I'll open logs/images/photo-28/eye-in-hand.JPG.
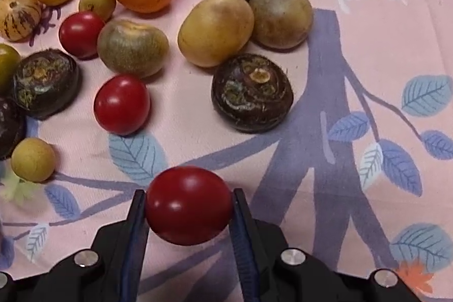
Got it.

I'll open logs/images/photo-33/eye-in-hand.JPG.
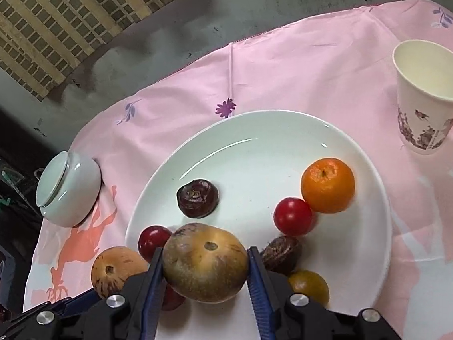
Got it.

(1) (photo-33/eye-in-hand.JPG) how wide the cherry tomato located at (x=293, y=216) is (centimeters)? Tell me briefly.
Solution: The cherry tomato located at (x=293, y=216): about 3.1 cm.
